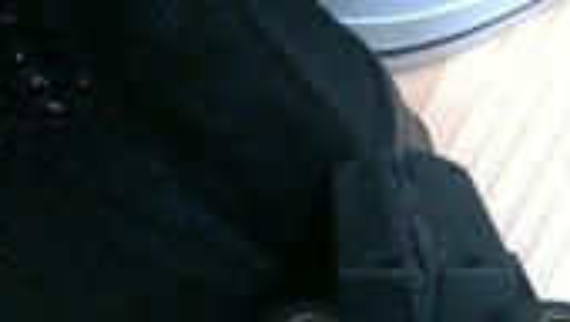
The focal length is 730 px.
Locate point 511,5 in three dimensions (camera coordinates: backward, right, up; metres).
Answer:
(-0.169, 0.053, 0.036)

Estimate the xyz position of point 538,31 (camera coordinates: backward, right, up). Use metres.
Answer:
(-0.178, 0.063, 0.032)

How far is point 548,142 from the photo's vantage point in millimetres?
166

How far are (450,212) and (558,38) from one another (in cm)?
10.4

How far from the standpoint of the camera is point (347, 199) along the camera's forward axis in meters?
0.092

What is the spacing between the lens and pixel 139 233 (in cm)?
9.1

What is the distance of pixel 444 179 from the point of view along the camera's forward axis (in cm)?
9.9

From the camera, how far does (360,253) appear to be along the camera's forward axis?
0.267 feet

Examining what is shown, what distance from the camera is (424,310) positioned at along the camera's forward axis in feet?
0.260

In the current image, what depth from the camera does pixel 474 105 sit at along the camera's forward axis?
0.565 ft

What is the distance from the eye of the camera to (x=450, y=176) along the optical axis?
0.100 m

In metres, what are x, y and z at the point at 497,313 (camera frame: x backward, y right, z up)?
(-0.080, 0.024, -0.017)

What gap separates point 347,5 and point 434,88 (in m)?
0.033

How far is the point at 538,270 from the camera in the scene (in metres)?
0.155
